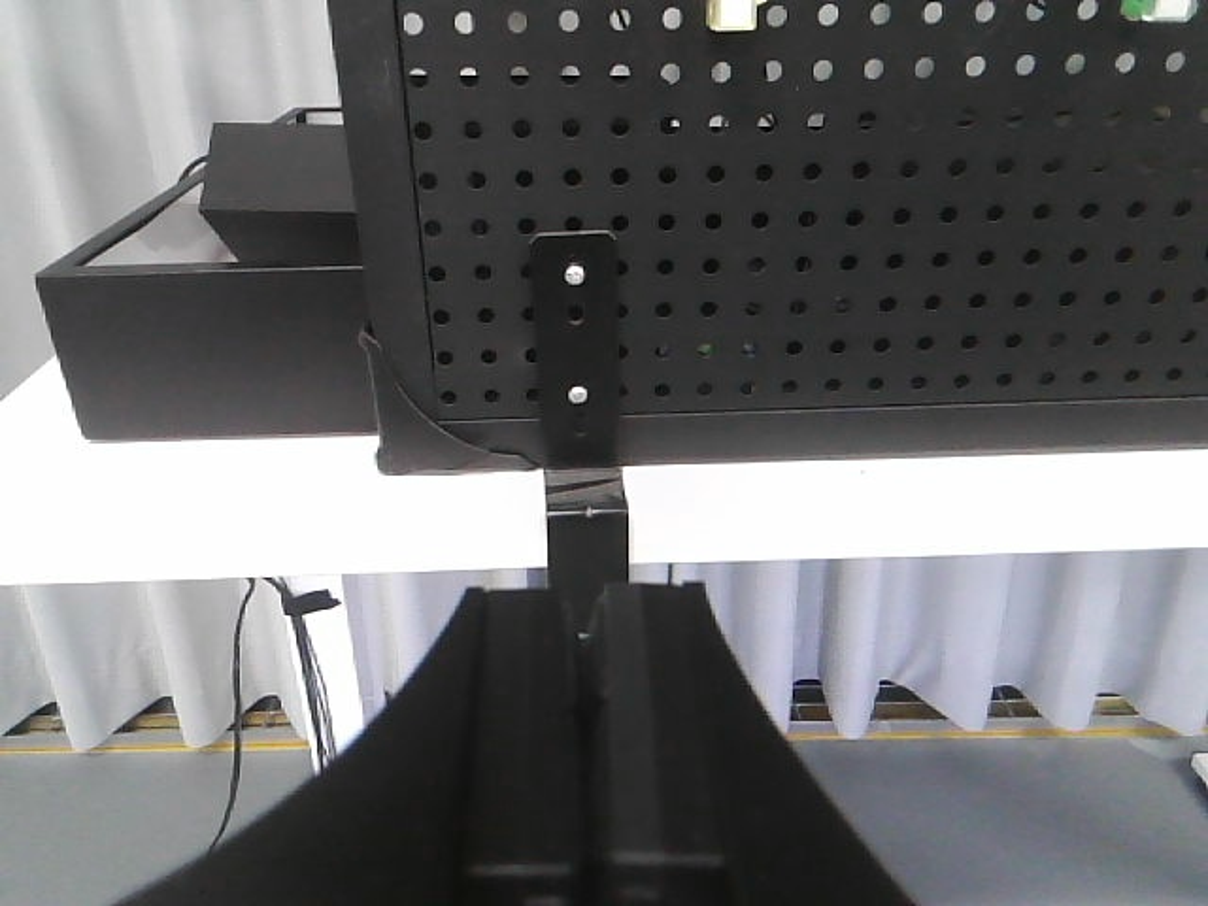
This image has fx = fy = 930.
(1) What does the black bracket at (576, 301) measure across? A rough figure will do. Reply in plain English.
Solution: Roughly 28 mm.
(2) Work out how long the black bracket at (576, 301) is. A rough figure will do. Reply in plain English.
Solution: I make the black bracket at (576, 301) about 138 mm.
(3) Estimate the camera's range to the black bracket at (576, 301). A rough figure will do. Reply in plain English.
Solution: It's 327 mm away.
